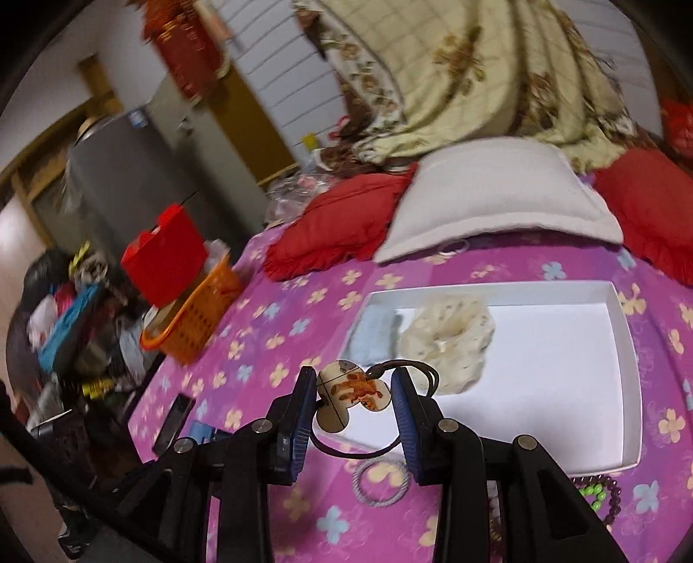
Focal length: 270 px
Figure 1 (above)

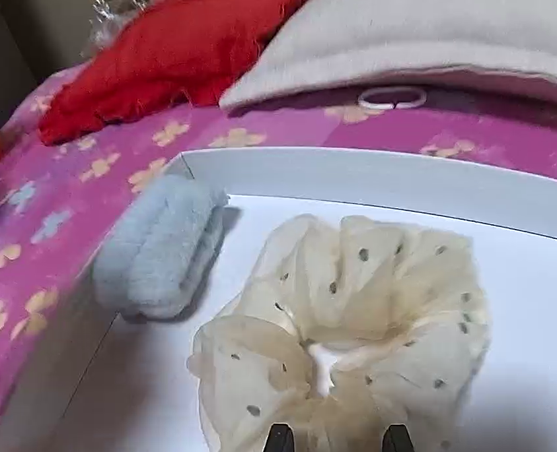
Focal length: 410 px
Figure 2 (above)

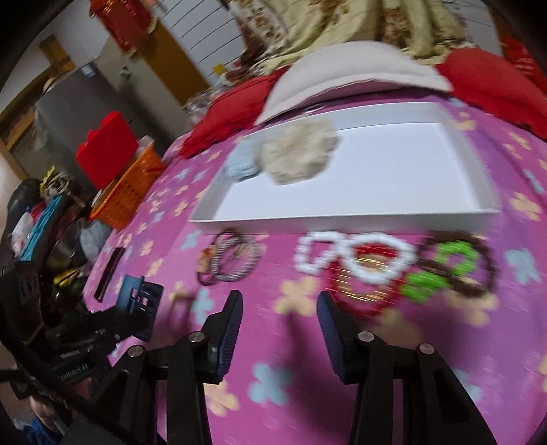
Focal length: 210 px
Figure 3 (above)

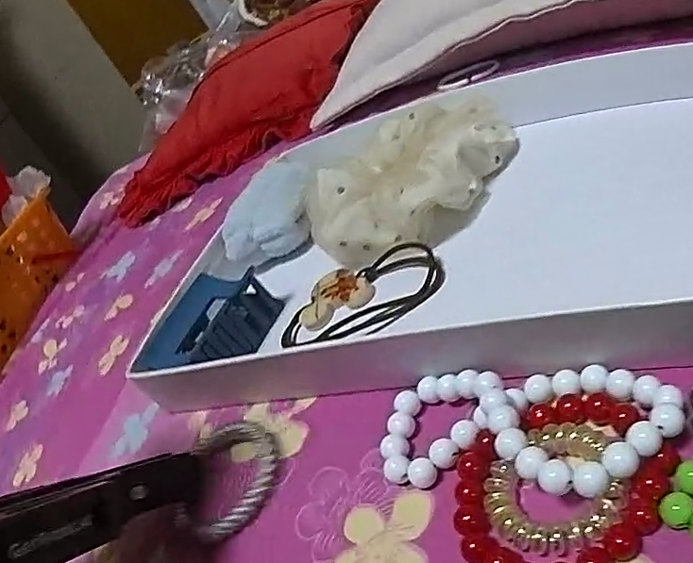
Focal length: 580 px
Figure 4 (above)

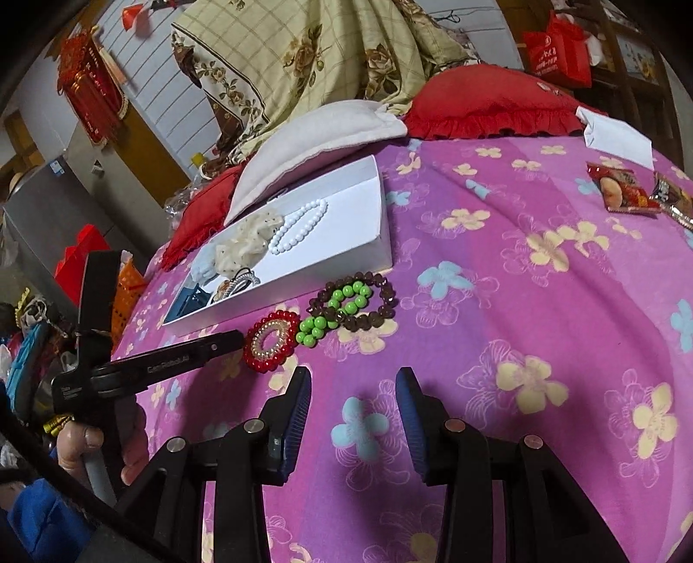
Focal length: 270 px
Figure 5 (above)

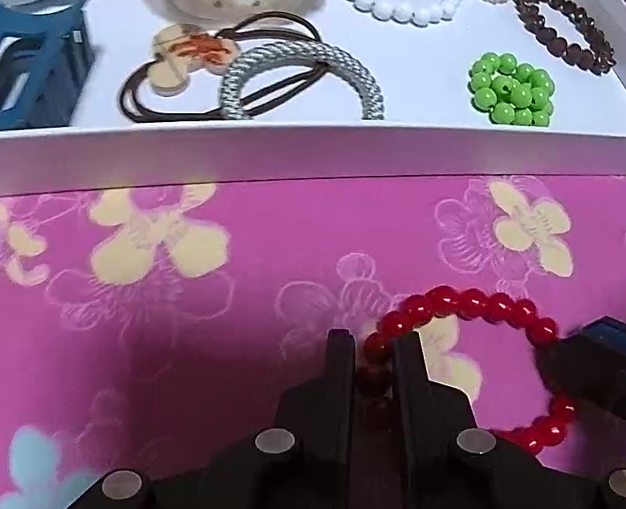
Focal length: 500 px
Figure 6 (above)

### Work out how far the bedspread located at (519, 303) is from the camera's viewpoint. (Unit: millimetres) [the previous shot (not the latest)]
145 millimeters

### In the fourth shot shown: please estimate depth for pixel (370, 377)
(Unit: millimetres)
215 millimeters

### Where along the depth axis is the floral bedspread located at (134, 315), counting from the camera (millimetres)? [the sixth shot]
132 millimeters

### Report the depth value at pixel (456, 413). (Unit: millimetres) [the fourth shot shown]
192 millimeters

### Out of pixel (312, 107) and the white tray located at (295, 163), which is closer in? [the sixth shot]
the white tray located at (295, 163)

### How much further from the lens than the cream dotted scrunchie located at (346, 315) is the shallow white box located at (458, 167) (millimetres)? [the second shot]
50 millimeters

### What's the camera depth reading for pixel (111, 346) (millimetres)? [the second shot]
196 millimeters

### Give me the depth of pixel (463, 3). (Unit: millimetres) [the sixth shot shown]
232 millimeters

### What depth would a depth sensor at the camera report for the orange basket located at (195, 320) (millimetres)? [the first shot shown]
549 millimeters

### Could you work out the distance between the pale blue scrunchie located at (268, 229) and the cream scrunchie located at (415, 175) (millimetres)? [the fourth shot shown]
96 millimeters

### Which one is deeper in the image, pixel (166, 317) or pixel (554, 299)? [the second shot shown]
pixel (166, 317)

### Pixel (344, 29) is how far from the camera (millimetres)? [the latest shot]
200 millimeters

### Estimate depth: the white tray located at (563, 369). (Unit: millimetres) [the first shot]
205 millimeters

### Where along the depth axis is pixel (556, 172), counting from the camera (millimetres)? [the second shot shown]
214 millimeters

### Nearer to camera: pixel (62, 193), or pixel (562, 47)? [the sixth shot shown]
pixel (62, 193)

